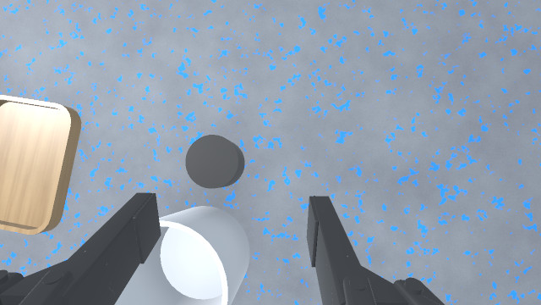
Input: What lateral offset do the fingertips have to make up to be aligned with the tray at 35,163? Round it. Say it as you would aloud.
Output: Left: nineteen centimetres.
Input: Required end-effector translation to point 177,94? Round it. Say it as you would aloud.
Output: Left: six centimetres; up: four centimetres; forward: thirteen centimetres.
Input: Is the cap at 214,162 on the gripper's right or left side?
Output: Left.
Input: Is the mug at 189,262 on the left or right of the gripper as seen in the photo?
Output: Left.
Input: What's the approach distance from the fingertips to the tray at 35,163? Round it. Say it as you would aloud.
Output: Eleven centimetres.
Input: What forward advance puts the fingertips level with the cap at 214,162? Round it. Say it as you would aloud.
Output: Eight centimetres.
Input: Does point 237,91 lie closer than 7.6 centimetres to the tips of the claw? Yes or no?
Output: No.
